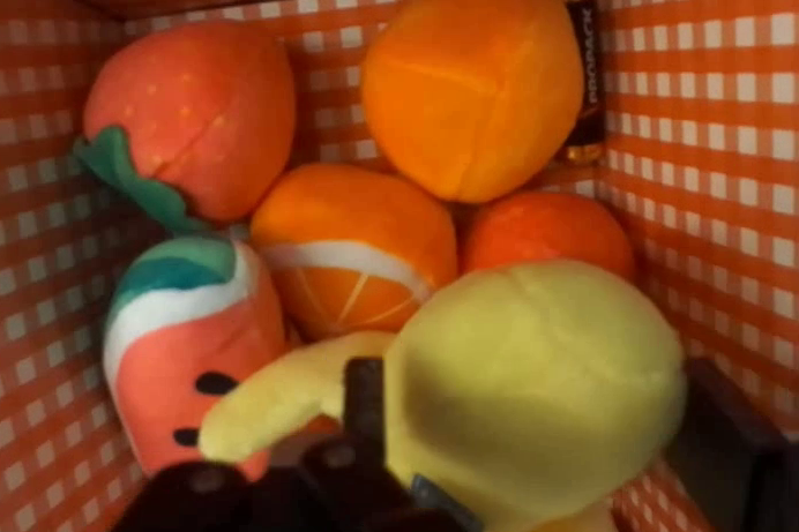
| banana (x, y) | (276, 396) |
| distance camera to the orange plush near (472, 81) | 7.7 in |
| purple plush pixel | Purple plush not visible |
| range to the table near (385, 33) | No table in this image |
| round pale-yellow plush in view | YES |
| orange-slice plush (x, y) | (357, 237) |
